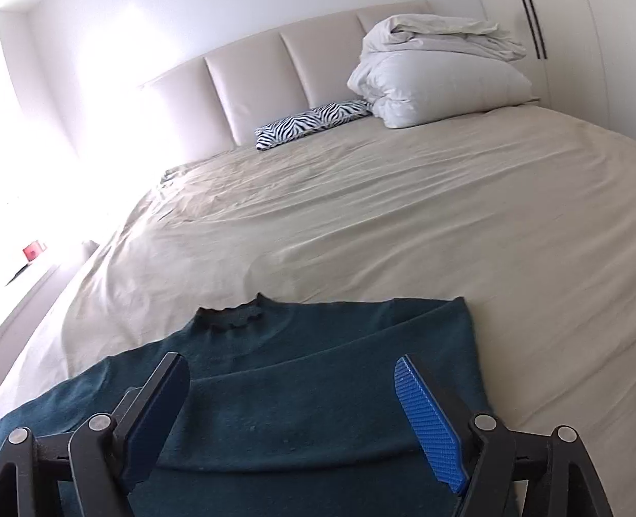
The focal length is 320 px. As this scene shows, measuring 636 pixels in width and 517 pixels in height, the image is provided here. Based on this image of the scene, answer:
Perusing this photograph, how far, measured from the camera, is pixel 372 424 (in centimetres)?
22.0

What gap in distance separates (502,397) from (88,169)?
2.686 m

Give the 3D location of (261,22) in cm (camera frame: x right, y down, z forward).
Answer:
(-30.0, -137.7, 146.3)

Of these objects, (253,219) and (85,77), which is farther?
(85,77)

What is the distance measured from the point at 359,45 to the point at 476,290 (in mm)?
1669

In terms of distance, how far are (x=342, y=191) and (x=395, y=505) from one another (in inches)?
22.95

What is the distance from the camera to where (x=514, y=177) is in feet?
1.598

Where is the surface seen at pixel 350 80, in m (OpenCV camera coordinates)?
(0.160, -0.811, 1.289)

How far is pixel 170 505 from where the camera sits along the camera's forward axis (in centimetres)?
18.4

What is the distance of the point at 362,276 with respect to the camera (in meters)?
0.400

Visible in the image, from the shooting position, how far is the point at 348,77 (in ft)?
5.086

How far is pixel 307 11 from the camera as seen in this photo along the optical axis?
1.432 meters

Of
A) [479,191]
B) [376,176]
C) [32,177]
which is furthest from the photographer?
[32,177]

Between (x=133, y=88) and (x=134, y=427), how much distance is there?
7.529ft

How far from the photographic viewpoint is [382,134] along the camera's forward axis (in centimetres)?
100.0

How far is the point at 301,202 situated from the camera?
26.97 inches

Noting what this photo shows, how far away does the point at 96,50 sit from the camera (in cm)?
145.6

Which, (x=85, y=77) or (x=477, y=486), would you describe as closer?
(x=477, y=486)

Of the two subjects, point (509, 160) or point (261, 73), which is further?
point (261, 73)

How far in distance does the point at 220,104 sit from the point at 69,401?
1.748 meters

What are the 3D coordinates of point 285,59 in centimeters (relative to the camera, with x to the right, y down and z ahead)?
(-16.4, -111.2, 152.2)

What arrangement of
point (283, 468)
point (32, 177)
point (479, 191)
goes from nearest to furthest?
point (283, 468) → point (479, 191) → point (32, 177)

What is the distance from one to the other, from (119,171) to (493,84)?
231.8cm
